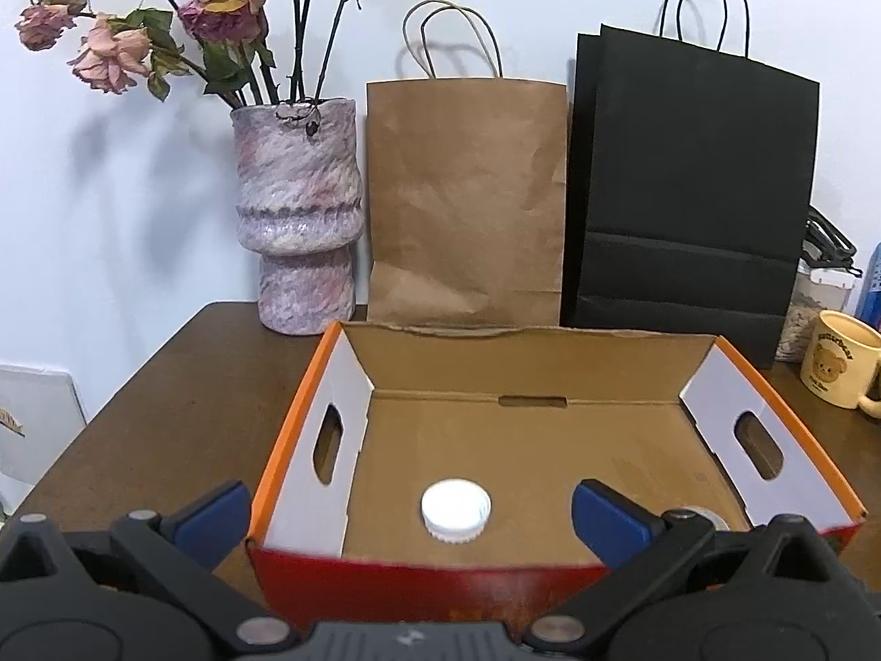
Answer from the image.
Which one is more in the foreground, the orange-rimmed cardboard box at <526, 414> or the brown paper bag at <467, 157>?
Options: the brown paper bag | the orange-rimmed cardboard box
the orange-rimmed cardboard box
Depth reading at the black paper bag at <692, 145>?
Options: 24.0 centimetres | 14.9 centimetres | 62.4 centimetres | 38.7 centimetres
38.7 centimetres
Please determine how far apart the brown paper bag at <467, 157> and the orange-rimmed cardboard box at <526, 414> are.
Options: 13.2 centimetres | 6.8 centimetres | 3.5 centimetres | 25.5 centimetres
25.5 centimetres
How far is the white bottle cap at <456, 508> from me, looking through this camera?
Options: 29.3 centimetres | 15.9 centimetres
29.3 centimetres
I'd like to know the width of the white bottle cap at <456, 508>.
Options: 5.9 centimetres | 8.3 centimetres | 4.1 centimetres
4.1 centimetres
